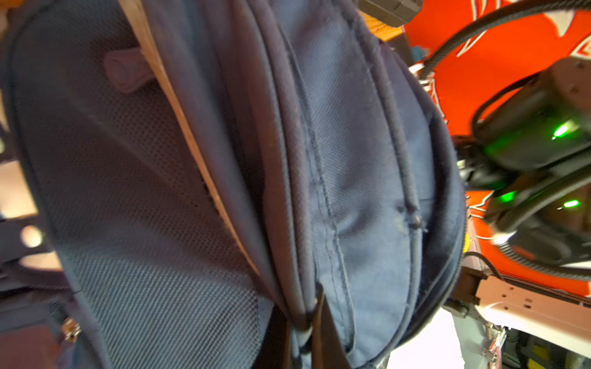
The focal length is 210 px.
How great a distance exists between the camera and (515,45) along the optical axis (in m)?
0.438

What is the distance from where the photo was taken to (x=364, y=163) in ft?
0.245

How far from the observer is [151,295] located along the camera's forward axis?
0.098 m

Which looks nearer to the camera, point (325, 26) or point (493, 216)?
point (325, 26)

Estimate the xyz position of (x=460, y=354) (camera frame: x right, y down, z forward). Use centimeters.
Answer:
(47.8, 49.2, 61.7)

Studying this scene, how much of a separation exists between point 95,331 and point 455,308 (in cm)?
52.4

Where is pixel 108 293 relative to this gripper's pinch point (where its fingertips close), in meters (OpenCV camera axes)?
(-0.089, 0.000, 0.004)

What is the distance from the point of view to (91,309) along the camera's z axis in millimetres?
97

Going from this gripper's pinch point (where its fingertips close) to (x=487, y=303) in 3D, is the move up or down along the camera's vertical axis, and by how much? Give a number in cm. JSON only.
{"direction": "down", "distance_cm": 15.1}

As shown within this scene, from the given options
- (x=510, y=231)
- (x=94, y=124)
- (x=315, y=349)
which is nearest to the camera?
(x=315, y=349)

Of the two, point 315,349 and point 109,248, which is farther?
point 109,248

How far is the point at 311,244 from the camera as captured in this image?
3.29 inches

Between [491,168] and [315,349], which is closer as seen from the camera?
[315,349]

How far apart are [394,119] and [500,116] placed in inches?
6.53

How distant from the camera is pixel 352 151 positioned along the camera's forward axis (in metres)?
0.073

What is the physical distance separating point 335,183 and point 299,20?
5.2 cm

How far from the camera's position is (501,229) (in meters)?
0.196

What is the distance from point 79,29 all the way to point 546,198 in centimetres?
31.1

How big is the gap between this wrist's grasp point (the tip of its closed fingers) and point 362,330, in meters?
0.046

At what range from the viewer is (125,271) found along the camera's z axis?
97 mm

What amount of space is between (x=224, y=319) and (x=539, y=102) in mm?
233

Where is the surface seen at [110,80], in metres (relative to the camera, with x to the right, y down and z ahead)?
(-0.075, -0.036, 0.082)

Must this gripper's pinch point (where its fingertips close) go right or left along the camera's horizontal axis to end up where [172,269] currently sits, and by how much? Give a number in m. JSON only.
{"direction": "left", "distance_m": 0.059}

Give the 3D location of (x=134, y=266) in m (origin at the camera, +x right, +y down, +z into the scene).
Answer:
(-0.077, 0.039, 0.097)

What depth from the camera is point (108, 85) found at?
3.27 inches

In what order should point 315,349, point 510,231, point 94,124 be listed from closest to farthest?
point 315,349 < point 94,124 < point 510,231
